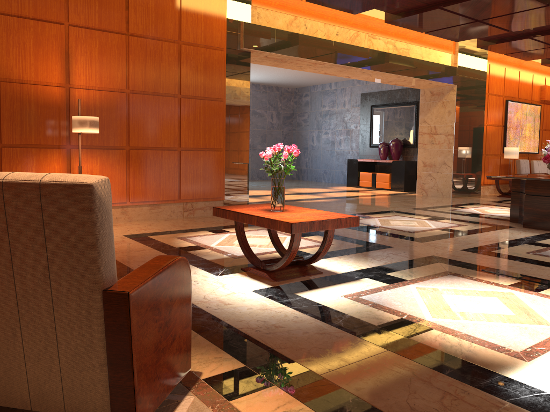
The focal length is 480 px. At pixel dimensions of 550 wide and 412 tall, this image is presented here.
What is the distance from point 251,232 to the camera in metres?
6.23

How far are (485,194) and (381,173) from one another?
2944 mm

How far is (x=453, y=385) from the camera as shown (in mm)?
2175

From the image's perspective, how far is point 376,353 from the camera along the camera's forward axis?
8.23 ft

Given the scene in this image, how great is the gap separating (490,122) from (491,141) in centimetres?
54

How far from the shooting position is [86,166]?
647 cm

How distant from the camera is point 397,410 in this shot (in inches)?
77.1

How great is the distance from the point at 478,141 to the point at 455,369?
1099 centimetres

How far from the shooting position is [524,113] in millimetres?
13587

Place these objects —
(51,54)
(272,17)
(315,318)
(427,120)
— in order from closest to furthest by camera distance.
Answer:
(315,318) < (51,54) < (272,17) < (427,120)

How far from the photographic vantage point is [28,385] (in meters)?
1.78

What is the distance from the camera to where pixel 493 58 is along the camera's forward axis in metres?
12.5

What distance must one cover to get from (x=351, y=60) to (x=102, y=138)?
5047 mm

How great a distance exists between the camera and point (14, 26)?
5.83 meters

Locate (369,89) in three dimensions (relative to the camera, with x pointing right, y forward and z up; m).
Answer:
(3.00, 15.07, 3.08)

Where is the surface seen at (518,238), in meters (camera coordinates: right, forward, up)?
(3.12, 6.10, -0.66)

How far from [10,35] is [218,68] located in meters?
2.92

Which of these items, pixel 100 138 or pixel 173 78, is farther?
pixel 173 78

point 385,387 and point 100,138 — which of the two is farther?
point 100,138

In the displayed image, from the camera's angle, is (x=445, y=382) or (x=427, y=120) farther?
(x=427, y=120)

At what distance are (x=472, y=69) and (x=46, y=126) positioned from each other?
32.6 feet

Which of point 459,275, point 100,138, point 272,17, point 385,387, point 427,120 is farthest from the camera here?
point 427,120

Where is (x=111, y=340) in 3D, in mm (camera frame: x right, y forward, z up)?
(-569, 1656, -536)
